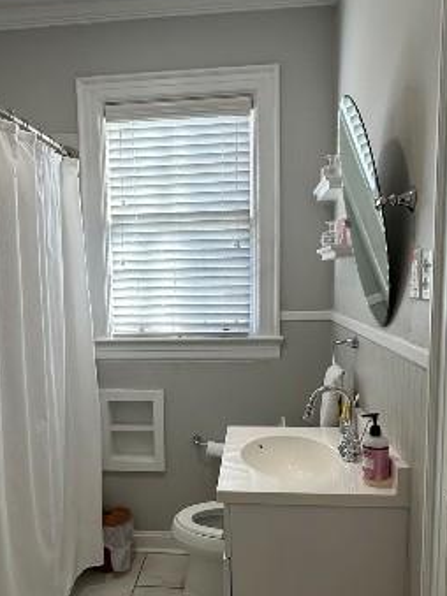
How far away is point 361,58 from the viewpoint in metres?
2.18

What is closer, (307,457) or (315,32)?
(307,457)

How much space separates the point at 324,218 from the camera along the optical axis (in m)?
2.85

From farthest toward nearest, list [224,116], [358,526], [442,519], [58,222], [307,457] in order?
[224,116] > [58,222] > [307,457] > [358,526] > [442,519]

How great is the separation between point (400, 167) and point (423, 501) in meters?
0.87

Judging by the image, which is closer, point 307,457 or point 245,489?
point 245,489

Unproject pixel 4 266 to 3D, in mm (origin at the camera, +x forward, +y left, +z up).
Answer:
(1933, 739, 97)

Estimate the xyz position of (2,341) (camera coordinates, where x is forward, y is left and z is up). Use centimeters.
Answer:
(191, 75, -16)

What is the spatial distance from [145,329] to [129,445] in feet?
1.98

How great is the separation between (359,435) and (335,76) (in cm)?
170

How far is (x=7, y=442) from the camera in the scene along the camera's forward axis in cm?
192

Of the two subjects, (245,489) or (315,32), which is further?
(315,32)

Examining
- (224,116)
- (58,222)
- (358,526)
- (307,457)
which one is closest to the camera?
(358,526)

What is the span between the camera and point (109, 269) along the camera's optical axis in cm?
298

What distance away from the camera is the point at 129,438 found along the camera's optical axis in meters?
2.92

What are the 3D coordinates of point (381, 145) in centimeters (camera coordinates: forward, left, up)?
(187, -48, 46)

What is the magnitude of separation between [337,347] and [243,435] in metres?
0.78

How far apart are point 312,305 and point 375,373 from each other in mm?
959

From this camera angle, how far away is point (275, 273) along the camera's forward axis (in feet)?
9.34

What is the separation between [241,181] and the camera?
2.92 m

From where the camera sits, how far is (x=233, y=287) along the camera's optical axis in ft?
9.63

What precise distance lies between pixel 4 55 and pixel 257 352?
190 cm

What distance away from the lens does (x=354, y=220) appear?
6.06ft
